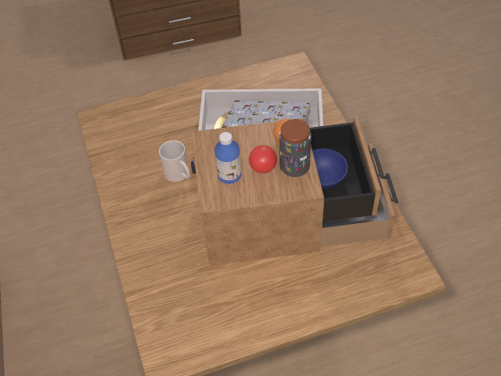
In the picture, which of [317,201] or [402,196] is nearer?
[317,201]

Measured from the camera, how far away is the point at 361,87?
335.4 centimetres

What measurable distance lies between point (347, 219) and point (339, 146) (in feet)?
0.683

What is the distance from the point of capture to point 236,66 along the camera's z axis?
11.433ft

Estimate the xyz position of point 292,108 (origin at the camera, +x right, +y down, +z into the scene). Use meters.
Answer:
(0.130, -0.246, 2.104)

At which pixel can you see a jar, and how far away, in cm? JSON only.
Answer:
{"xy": [294, 147], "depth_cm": 163.1}

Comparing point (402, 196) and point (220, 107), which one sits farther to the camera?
point (402, 196)

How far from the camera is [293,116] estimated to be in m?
2.065

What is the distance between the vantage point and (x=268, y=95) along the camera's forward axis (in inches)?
85.73

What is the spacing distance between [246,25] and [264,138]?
6.605ft

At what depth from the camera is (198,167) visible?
1.760m

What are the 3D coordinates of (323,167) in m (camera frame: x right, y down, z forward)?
(0.203, -0.058, 1.887)

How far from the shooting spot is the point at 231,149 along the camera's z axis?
1.638 m

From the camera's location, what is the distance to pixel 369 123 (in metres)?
3.203

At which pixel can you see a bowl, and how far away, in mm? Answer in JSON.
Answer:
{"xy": [329, 167], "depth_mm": 1883}

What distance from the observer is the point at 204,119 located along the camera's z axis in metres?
2.154

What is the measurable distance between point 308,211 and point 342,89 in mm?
1745

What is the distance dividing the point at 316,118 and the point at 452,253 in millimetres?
958

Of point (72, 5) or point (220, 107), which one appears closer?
point (220, 107)
